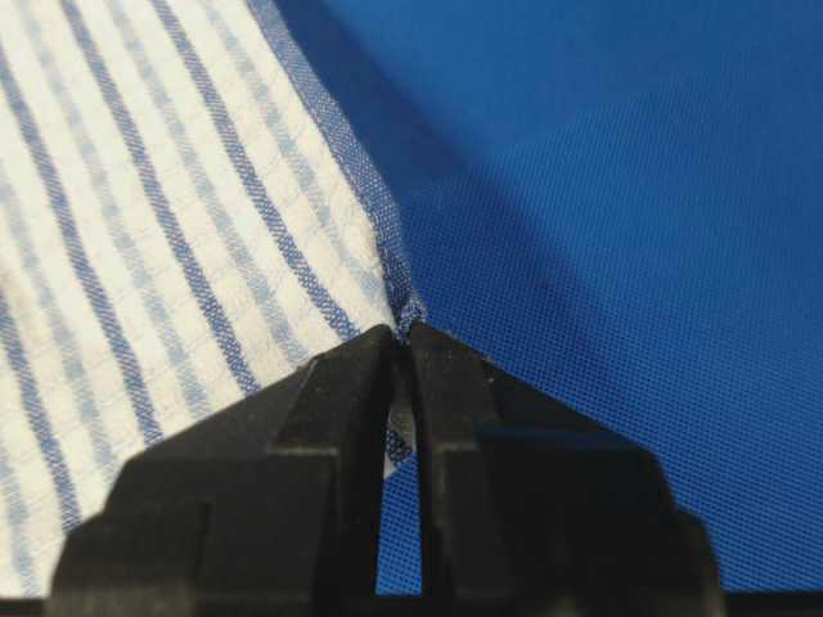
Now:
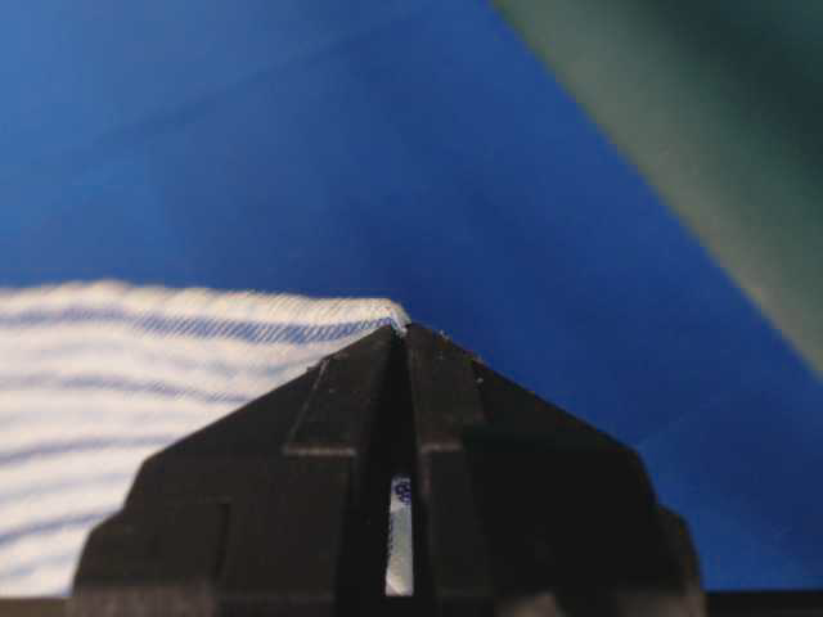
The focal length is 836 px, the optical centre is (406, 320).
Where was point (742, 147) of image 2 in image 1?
out of view
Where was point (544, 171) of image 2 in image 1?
out of view
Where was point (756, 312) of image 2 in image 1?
out of view
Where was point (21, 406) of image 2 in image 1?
out of view
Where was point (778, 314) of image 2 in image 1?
out of view
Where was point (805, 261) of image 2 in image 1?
out of view
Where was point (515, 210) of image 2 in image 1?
out of view
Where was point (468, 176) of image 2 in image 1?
out of view
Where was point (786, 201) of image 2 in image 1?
out of view
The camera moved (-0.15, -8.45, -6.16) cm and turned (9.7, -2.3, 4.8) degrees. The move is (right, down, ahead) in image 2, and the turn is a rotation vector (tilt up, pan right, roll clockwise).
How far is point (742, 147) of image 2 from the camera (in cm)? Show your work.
Same point in image 1: out of view, so can't triangulate
Depth by eye ≈ 37.7 cm
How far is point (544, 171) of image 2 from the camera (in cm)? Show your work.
Same point in image 1: out of view, so can't triangulate
Depth by eye ≈ 39.8 cm
